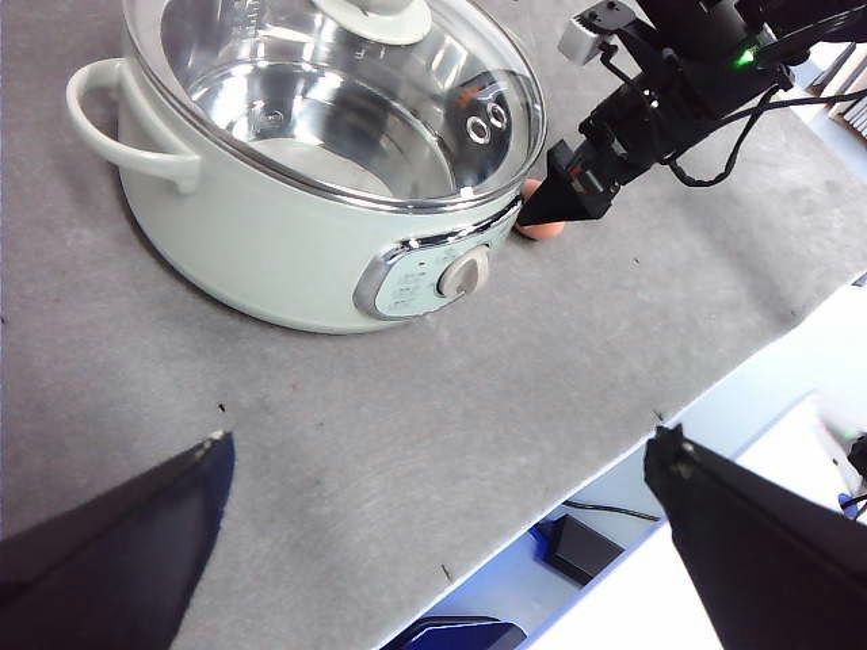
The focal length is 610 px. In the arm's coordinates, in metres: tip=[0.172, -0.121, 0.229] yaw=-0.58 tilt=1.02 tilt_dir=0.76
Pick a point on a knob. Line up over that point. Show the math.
Knob: at (468, 274)
Spot straight below the gripper: (286, 634)
Offset right in the image ≈ 0.066 m
Offset up in the image ≈ 0.180 m
Image right, in the arm's axes = (cos(yaw), sin(yaw)) = (cos(-0.58), sin(-0.58)) = (0.836, -0.548)
Image up, in the arm's axes = (-sin(yaw), cos(yaw)) = (0.548, 0.836)
Move = offset right × image right + offset up × image up = 0.066 × (0.836, -0.548) + 0.180 × (0.548, 0.836) = (0.154, 0.114) m
Target = tip + move = (0.172, -0.121) + (0.154, 0.114) = (0.326, -0.007) m
Distance to move = √(0.154² + 0.114²) = 0.192 m
Lined up to begin with (within 0.02 m)? 0.192 ≥ 0.02, so no
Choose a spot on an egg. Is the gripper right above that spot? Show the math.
Egg: at (546, 230)
Spot straight below the gripper: (286, 634)
Offset right in the image ≈ 0.172 m
Offset up in the image ≈ 0.318 m
Image right, in the arm's axes = (cos(yaw), sin(yaw)) = (cos(-0.58), sin(-0.58)) = (0.836, -0.548)
Image up, in the arm's axes = (-sin(yaw), cos(yaw)) = (0.548, 0.836)
Move = offset right × image right + offset up × image up = 0.172 × (0.836, -0.548) + 0.318 × (0.548, 0.836) = (0.318, 0.172) m
Target = tip + move = (0.172, -0.121) + (0.318, 0.172) = (0.490, 0.051) m
Distance to move = √(0.318² + 0.172²) = 0.362 m
Lined up (within 0.02 m)? 0.362 ≥ 0.02, so no
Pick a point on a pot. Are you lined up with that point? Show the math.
Pot: at (323, 156)
Spot straight below the gripper: (286, 634)
Offset right in the image ≈ -0.022 m (measured in the arm's xy plane; from this camera angle, the point appears right of the landing spot)
Offset up in the image ≈ 0.332 m
Image right, in the arm's axes = (cos(yaw), sin(yaw)) = (cos(-0.58), sin(-0.58)) = (0.836, -0.548)
Image up, in the arm's axes = (-sin(yaw), cos(yaw)) = (0.548, 0.836)
Move = offset right × image right + offset up × image up = -0.022 × (0.836, -0.548) + 0.332 × (0.548, 0.836) = (0.164, 0.290) m
Target = tip + move = (0.172, -0.121) + (0.164, 0.290) = (0.336, 0.169) m
Distance to move = √(0.164² + 0.290²) = 0.333 m
Lined up (within 0.02 m)? 0.333 ≥ 0.02, so no
